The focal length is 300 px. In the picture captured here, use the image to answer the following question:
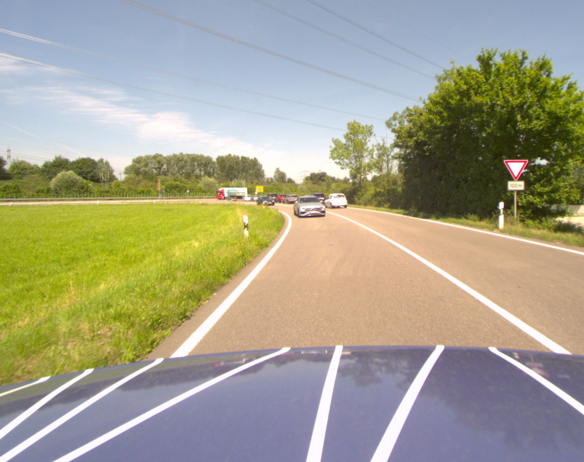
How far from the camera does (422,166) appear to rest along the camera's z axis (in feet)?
65.1

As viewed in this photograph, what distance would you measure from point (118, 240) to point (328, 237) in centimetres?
1355

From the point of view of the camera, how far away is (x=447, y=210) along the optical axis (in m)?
15.7

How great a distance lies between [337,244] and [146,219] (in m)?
27.3

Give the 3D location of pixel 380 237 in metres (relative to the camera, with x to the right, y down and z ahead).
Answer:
(3.31, 0.25, 10.69)

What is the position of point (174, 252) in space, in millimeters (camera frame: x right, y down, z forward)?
(-5234, 924, 15195)

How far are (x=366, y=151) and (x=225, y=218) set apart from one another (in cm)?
1842

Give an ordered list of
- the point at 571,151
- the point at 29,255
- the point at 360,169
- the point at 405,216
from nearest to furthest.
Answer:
the point at 571,151, the point at 29,255, the point at 405,216, the point at 360,169

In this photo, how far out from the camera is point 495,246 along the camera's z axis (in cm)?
781

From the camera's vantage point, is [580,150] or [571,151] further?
[571,151]

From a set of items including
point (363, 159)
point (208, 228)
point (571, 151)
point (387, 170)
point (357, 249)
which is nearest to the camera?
point (357, 249)

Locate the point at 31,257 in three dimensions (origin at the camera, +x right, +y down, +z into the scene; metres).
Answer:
(-10.51, 0.95, 14.56)

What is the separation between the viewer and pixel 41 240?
19.5m

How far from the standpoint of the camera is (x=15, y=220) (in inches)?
1274

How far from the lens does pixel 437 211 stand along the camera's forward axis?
56.5 feet

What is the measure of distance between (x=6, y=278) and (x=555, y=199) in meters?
19.6

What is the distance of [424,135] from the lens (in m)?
17.4

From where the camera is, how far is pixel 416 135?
18.3 m

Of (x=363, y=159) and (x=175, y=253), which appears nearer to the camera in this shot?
(x=175, y=253)

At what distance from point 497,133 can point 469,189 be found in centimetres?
473

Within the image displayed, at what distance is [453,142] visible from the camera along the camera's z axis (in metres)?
14.3

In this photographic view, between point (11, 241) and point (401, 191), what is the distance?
83.1 ft
